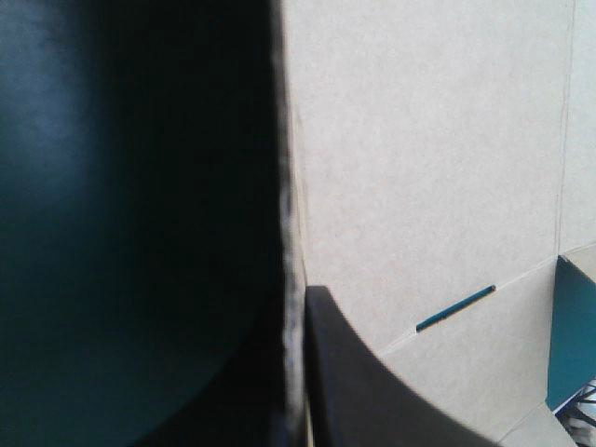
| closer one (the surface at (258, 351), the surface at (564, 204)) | The surface at (258, 351) |
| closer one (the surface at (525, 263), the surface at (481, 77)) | The surface at (481, 77) |
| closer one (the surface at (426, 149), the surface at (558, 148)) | The surface at (426, 149) |
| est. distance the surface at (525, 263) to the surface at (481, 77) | 11.3 cm |
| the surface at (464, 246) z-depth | 22.8 cm |
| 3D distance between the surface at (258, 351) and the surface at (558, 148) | 24.2 cm |
